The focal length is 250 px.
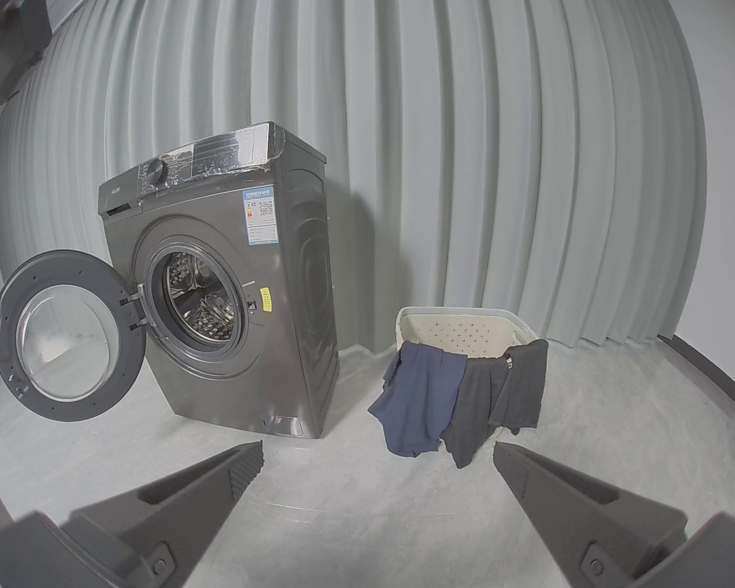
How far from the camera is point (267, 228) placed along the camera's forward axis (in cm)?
47.4

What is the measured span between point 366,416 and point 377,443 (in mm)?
128

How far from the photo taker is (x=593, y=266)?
3.092ft

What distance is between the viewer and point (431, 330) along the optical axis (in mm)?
807

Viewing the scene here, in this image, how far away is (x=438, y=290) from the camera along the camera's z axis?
1.049 metres

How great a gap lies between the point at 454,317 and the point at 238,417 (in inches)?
30.24

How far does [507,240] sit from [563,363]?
0.675 metres

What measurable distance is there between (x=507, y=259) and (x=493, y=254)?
2.58 inches

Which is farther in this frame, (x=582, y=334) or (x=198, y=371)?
(x=582, y=334)

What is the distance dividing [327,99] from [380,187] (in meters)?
0.403

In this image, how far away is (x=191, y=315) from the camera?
2.360 feet

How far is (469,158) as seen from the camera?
34.42 inches

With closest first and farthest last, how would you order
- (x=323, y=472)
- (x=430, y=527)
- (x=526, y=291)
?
(x=430, y=527)
(x=323, y=472)
(x=526, y=291)

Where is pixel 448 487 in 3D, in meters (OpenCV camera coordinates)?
(0.215, 0.509, 0.525)

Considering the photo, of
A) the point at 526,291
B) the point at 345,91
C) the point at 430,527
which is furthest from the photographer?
the point at 526,291

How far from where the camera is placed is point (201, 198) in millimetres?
459

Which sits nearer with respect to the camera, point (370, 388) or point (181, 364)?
point (181, 364)

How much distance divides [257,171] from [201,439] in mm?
839

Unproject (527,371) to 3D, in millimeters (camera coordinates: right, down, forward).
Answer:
(390, 182, 524)

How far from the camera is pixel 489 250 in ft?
3.364

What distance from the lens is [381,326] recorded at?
1117mm

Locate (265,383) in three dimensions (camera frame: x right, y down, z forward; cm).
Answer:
(-27.4, 23.5, 61.3)

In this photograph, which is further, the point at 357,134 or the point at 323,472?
the point at 357,134
